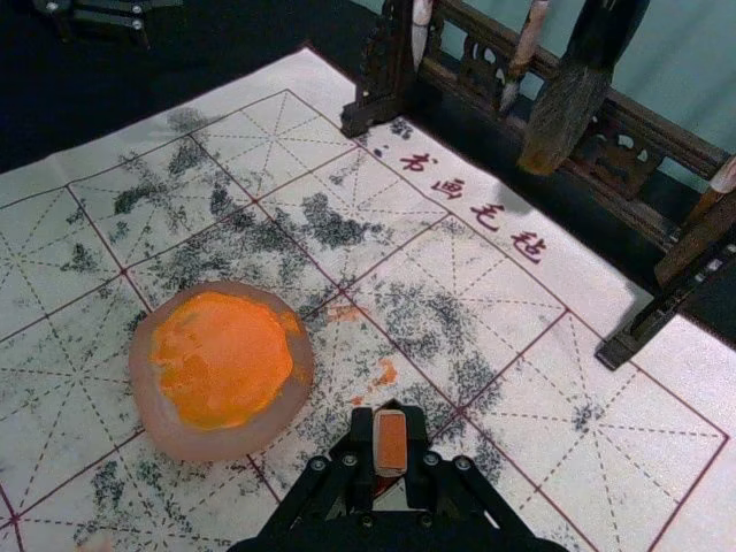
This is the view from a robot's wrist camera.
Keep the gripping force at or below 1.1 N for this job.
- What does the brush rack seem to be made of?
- The brush rack seems to be made of dark carved wood.
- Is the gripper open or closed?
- The gripper is closed around a small block with an orange end.
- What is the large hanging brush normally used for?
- Calligraphy or ink painting
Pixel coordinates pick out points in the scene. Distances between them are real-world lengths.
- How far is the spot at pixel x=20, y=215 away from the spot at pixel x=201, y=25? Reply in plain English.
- Looks like 27.4 cm.
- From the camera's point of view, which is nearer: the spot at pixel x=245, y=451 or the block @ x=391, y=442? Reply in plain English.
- Closer: the block @ x=391, y=442
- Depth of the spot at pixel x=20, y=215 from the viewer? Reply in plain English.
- I'd estimate 30.8 cm.
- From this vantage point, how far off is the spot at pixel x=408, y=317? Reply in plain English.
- It's roughly 27.1 cm from the lens.
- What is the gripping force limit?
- The gripping force limit is 1.1 N.
